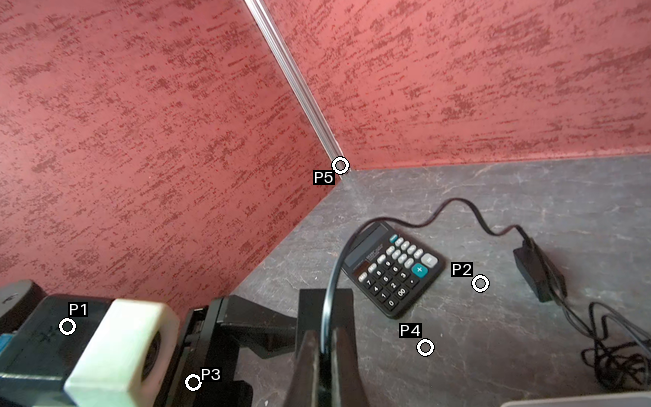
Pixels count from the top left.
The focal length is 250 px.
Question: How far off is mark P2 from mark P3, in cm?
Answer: 34.3

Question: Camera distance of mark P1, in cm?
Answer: 9.0

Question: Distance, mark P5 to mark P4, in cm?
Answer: 66.2

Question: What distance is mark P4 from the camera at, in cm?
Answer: 31.4

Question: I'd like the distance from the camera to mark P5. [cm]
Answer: 90.2

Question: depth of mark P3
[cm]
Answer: 14.5

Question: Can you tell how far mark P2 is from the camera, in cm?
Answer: 33.9

